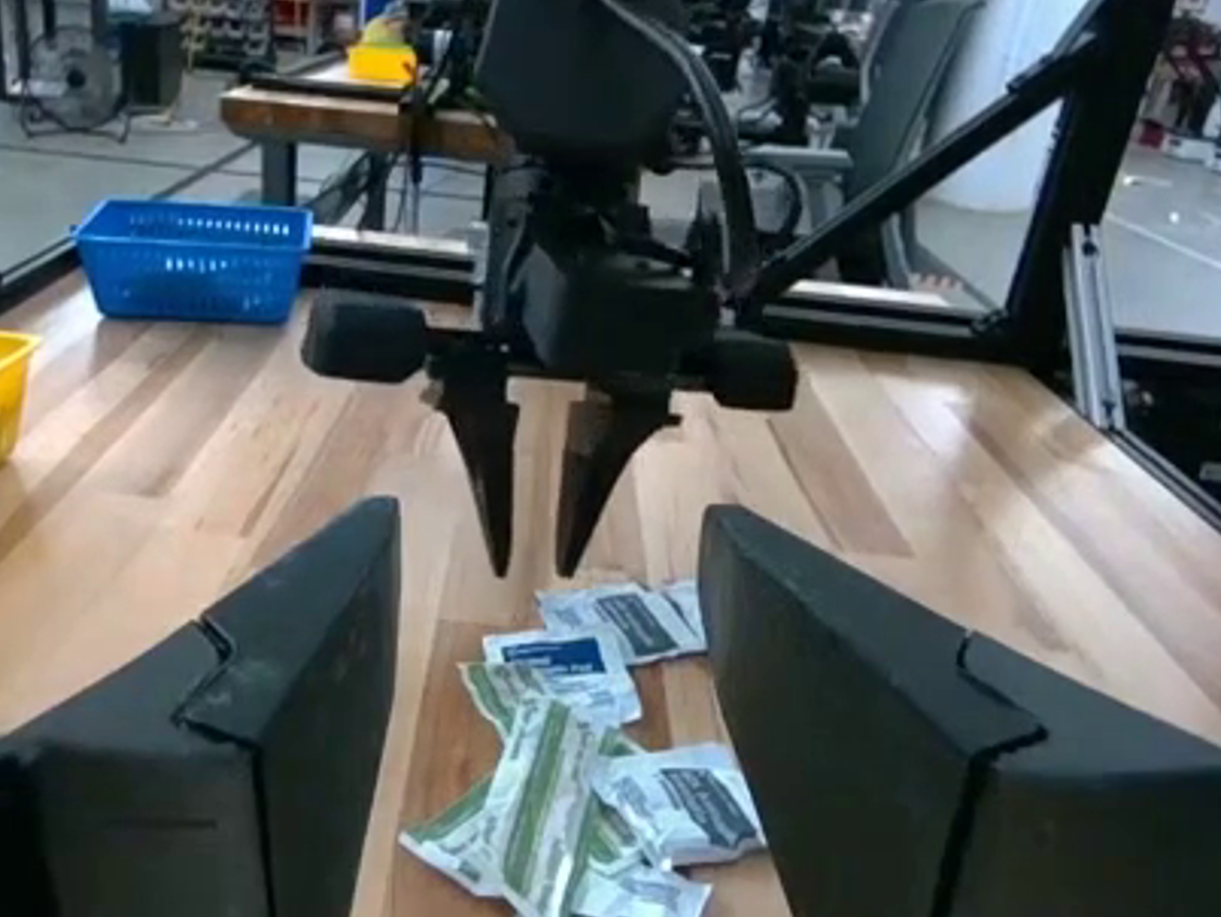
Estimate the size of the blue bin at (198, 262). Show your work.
Actual size ≈ 14.2 cm
Edge pixels: (79, 256), (297, 266)
Apparent size = √((297 − 79)² + (266 − 256)²) = 218 px
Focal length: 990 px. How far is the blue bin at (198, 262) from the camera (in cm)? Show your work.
Distance = focal length × actual size ÷ apparent size = 990 × 14.2 ÷ 218 = 64.5 cm
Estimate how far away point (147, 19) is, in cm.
390.8
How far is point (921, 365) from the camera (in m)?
0.733
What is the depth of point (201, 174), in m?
3.624
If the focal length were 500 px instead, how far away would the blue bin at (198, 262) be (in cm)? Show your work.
Distance = focal length × actual size ÷ apparent size = 500 × 14.2 ÷ 218 = 32.6 cm
